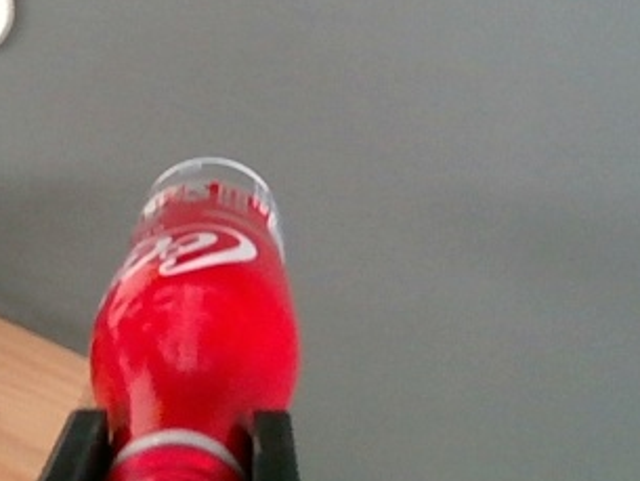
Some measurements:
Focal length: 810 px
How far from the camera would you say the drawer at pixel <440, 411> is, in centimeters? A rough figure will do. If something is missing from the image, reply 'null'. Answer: null
